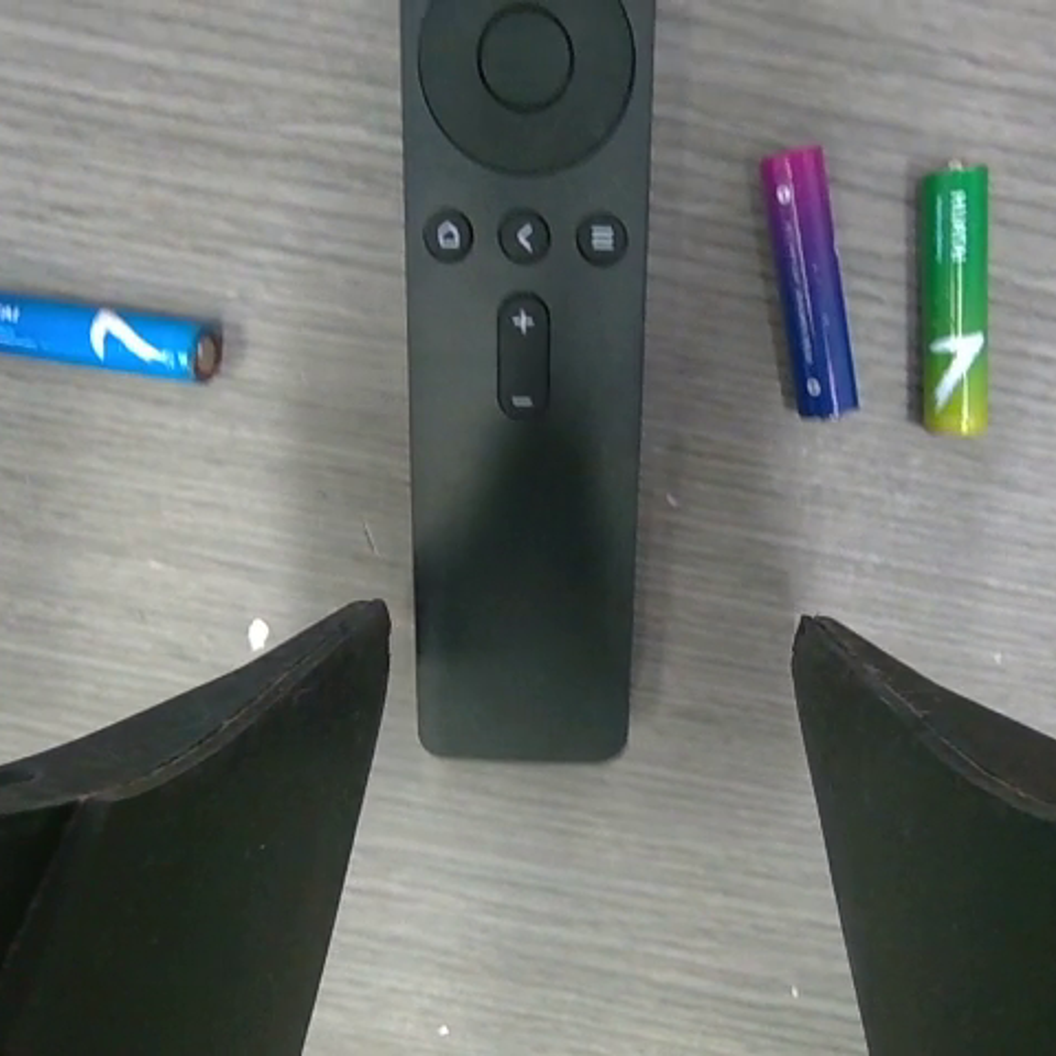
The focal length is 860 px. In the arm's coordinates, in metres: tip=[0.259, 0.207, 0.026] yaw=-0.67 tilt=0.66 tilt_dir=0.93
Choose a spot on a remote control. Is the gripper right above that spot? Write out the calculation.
Remote control: pixel (524, 97)
Going straight down, the gripper lands at: (587, 631)
Offset right in the picture ≈ -0.009 m
Offset up in the picture ≈ 0.085 m
Picture right, in the arm's axes = (cos(yaw), sin(yaw)) = (cos(-0.67), sin(-0.67)) = (0.784, -0.621)
Picture up, in the arm's axes = (-sin(yaw), cos(yaw)) = (0.621, 0.784)
Move = offset right * picture right + offset up * picture up = -0.009 * (0.784, -0.621) + 0.085 * (0.621, 0.784) = (0.046, 0.072) m
New position = tip + move = (0.259, 0.207) + (0.046, 0.072) = (0.305, 0.279) m
Distance to move = sqrt(0.046^2 + 0.072^2) = 0.085 m
Lined up (within 0.02 m)? 0.085 >= 0.02, so no
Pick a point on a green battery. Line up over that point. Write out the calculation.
Green battery: pixel (955, 210)
Going straight down, the gripper lands at: (587, 631)
Offset right in the picture ≈ 0.059 m
Offset up in the picture ≈ 0.069 m
Picture right, in the arm's axes = (cos(yaw), sin(yaw)) = (cos(-0.67), sin(-0.67)) = (0.784, -0.621)
Picture up, in the arm's axes = (-sin(yaw), cos(yaw)) = (0.621, 0.784)
Move = offset right * picture right + offset up * picture up = 0.059 * (0.784, -0.621) + 0.069 * (0.621, 0.784) = (0.089, 0.017) m
New position = tip + move = (0.259, 0.207) + (0.089, 0.017) = (0.348, 0.224) m
Distance to move = sqrt(0.089^2 + 0.017^2) = 0.091 m
Lined up before the move (within 0.02 m)? 0.091 >= 0.02, so no
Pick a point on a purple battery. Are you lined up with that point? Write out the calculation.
Purple battery: pixel (793, 174)
Going straight down, the gripper lands at: (587, 631)
Offset right in the picture ≈ 0.033 m
Offset up in the picture ≈ 0.074 m
Picture right, in the arm's axes = (cos(yaw), sin(yaw)) = (cos(-0.67), sin(-0.67)) = (0.784, -0.621)
Picture up, in the arm's axes = (-sin(yaw), cos(yaw)) = (0.621, 0.784)
Move = offset right * picture right + offset up * picture up = 0.033 * (0.784, -0.621) + 0.074 * (0.621, 0.784) = (0.072, 0.038) m
New position = tip + move = (0.259, 0.207) + (0.072, 0.038) = (0.331, 0.245) m
Distance to move = sqrt(0.072^2 + 0.038^2) = 0.081 m
Lined up (within 0.02 m)? 0.081 >= 0.02, so no
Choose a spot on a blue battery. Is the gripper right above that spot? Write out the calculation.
Blue battery: pixel (64, 331)
Going straight down, the gripper lands at: (587, 631)
Offset right in the picture ≈ -0.085 m
Offset up in the picture ≈ 0.050 m
Picture right, in the arm's axes = (cos(yaw), sin(yaw)) = (cos(-0.67), sin(-0.67)) = (0.784, -0.621)
Picture up, in the arm's axes = (-sin(yaw), cos(yaw)) = (0.621, 0.784)
Move = offset right * picture right + offset up * picture up = -0.085 * (0.784, -0.621) + 0.050 * (0.621, 0.784) = (-0.036, 0.092) m
New position = tip + move = (0.259, 0.207) + (-0.036, 0.092) = (0.223, 0.299) m
Distance to move = sqrt((-0.036)^2 + 0.092^2) = 0.099 m
Lined up (within 0.02 m)? 0.099 >= 0.02, so no
